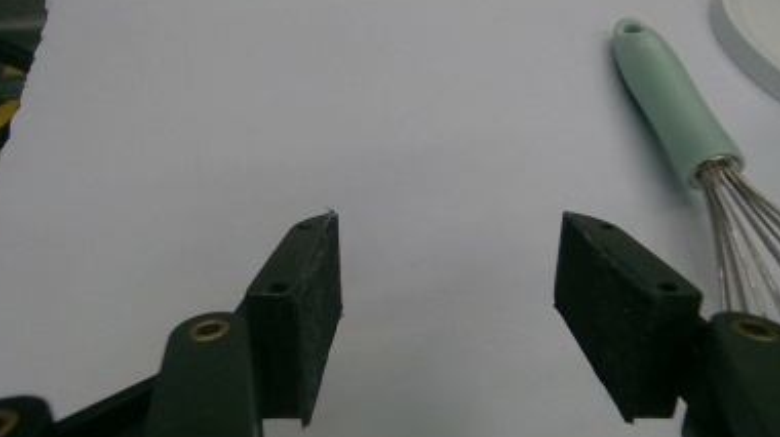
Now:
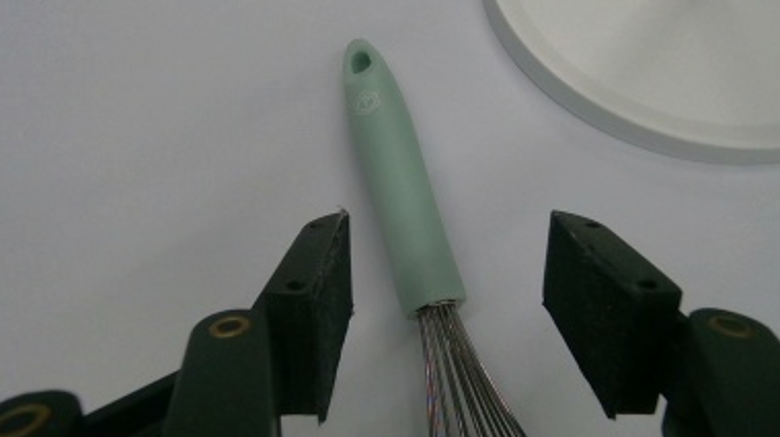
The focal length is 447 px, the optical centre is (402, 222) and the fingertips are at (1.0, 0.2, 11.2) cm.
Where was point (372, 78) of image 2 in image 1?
[648, 34]
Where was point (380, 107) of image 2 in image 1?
[658, 48]
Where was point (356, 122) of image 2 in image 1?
[634, 58]
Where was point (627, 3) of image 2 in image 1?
out of view
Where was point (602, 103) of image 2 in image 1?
out of view
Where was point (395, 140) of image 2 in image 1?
[671, 68]
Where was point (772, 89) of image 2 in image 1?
out of view
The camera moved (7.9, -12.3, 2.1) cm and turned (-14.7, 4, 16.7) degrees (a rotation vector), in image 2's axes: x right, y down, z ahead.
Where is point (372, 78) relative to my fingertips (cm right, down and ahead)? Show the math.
In image 1: (648, 34)
Lens distortion: small
Corrected for the turn = (648, 34) rotated by (14.7, -4, -16.7) degrees = (558, -183)
Disparity in y = -183 - 78 = -261 px
Pixels from centre = -183 - 222 = -405 px
Depth = (focal length · move down - pixels from centre · move ahead) / disparity = (447 · (-12.3) - (-405) · 2.1) / (-261) = (-5498.1 - (-850.5)) / (-261) = -4647.6 / (-261) = 17.8 cm
Right of the camera = (x - centre x) · depth / focal length = (372 - 402) · 17.8 / 447 = -1.2 cm
Down from the camera = (y - centre y) · depth / focal length = (78 - 222) · 17.8 / 447 = -5.7 cm
From the fingertips = (right, down, depth) - fingertips = (-1.2, -5.7, 17.8) - (1.0, 0.2, 11.2) = (-2.2, -5.9, 6.6) cm
Between the fingers? no
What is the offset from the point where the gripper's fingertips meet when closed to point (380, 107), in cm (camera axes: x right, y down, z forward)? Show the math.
In image 1: (658, 48)
Lens distortion: small
Corrected for the turn = (658, 48) rotated by (14.7, -4, -16.7) degrees = (572, -167)
Disparity in y = -167 - 107 = -274 px
Pixels from centre = -167 - 222 = -389 px
Depth = (focal length · move down - pixels from centre · move ahead) / disparity = (447 · (-12.3) - (-389) · 2.1) / (-274) = (-5498.1 - (-816.9)) / (-274) = -4681.2 / (-274) = 17.1 cm
Right of the camera = (x - centre x) · depth / focal length = (380 - 402) · 17.1 / 447 = -0.8 cm
Down from the camera = (y - centre y) · depth / focal length = (107 - 222) · 17.1 / 447 = -4.4 cm
From the fingertips = (right, down, depth) - fingertips = (-0.8, -4.4, 17.1) - (1.0, 0.2, 11.2) = (-1.8, -4.6, 5.9) cm
Between the fingers? no
